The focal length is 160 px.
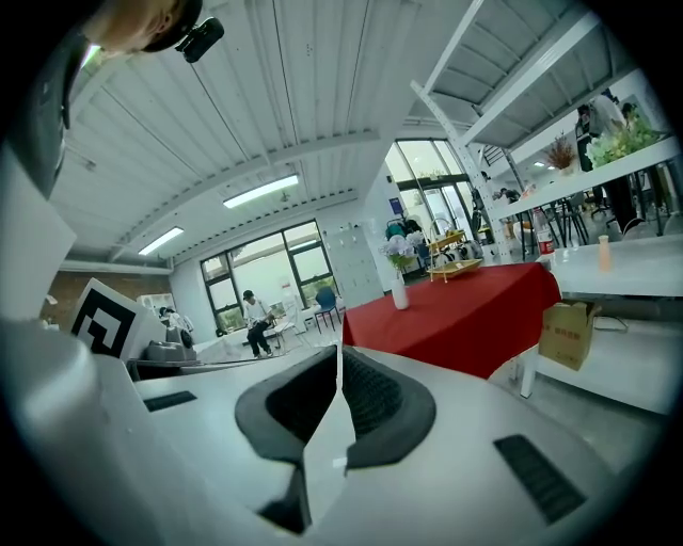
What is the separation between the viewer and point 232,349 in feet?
3.492

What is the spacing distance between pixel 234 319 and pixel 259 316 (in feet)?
5.303

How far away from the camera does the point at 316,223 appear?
12.484ft

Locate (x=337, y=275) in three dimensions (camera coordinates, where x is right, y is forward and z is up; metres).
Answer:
(-0.097, 3.342, -0.113)

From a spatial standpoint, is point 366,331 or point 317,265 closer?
point 366,331

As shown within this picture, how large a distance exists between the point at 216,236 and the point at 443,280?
15.215ft

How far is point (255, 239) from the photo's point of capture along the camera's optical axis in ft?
12.341

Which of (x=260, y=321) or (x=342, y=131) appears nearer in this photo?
(x=342, y=131)

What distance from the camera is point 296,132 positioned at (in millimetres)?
1657

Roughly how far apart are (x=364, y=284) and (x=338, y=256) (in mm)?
793

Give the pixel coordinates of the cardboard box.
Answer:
(566, 334)

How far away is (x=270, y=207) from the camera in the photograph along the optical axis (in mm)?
3255

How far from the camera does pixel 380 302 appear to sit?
85.1 cm

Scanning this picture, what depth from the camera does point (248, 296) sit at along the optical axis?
2.788 meters

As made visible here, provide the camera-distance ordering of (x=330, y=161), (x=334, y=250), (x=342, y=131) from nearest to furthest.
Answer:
(x=342, y=131) → (x=330, y=161) → (x=334, y=250)

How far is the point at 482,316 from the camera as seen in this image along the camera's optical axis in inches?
14.39

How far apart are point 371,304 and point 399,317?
33.0cm

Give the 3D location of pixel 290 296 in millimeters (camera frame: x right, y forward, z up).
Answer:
(-1109, 3355, -577)
